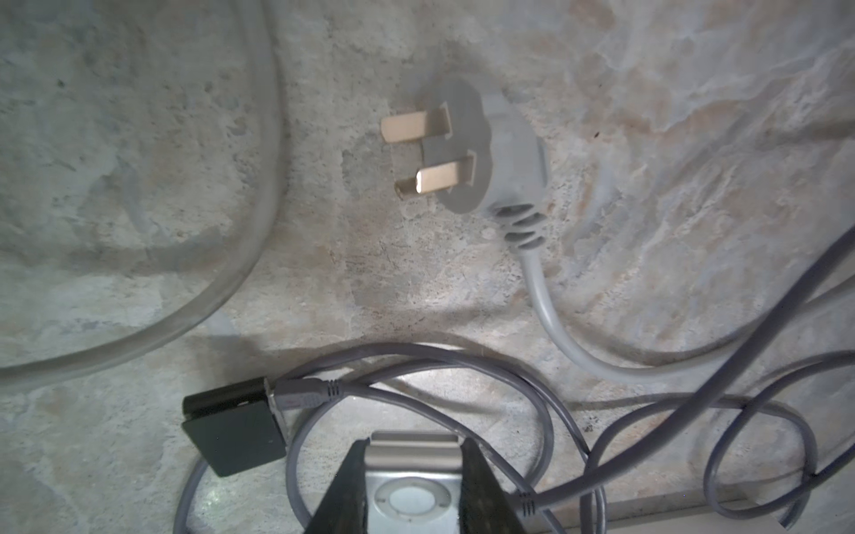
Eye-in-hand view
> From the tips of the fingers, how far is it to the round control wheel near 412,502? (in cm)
1.8
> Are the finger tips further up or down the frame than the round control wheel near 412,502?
up
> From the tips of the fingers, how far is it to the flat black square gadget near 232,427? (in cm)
6.9
